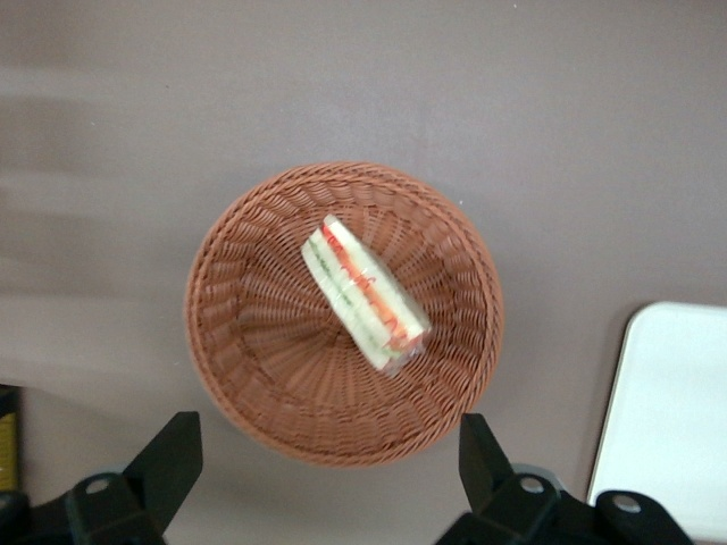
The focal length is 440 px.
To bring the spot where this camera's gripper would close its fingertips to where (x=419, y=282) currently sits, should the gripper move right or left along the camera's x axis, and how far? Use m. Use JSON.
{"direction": "right", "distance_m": 0.064}

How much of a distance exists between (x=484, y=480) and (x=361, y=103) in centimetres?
37.5

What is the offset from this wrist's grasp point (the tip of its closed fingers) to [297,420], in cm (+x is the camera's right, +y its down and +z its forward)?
(-5.9, 9.4, 28.9)

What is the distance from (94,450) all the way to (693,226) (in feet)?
2.235

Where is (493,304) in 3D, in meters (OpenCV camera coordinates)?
(0.114, 0.024, 0.395)

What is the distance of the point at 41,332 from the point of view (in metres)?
0.467

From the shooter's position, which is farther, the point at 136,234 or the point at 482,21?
the point at 136,234

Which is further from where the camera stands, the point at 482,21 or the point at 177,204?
the point at 177,204

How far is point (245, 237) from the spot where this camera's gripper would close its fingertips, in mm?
287

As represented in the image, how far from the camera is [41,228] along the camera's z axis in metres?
0.445

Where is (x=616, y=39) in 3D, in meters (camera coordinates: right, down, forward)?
(0.230, -0.221, 0.404)

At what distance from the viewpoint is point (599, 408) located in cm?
47.6

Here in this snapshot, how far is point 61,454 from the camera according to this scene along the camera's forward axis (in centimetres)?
49.5

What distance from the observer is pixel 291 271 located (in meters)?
0.436

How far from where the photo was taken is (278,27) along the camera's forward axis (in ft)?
1.331

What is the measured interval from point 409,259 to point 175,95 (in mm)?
273

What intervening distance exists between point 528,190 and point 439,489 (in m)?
0.342

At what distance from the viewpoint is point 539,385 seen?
0.472 meters

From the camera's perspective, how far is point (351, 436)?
17.64 inches

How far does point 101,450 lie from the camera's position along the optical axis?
0.493 m

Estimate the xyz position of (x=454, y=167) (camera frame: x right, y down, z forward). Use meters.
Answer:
(0.086, -0.108, 0.428)

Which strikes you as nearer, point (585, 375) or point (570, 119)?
point (570, 119)

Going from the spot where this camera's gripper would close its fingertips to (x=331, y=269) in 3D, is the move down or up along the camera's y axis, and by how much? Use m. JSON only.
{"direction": "up", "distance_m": 0.060}

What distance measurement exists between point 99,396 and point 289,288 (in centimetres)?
25.0

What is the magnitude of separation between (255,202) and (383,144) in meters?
0.137
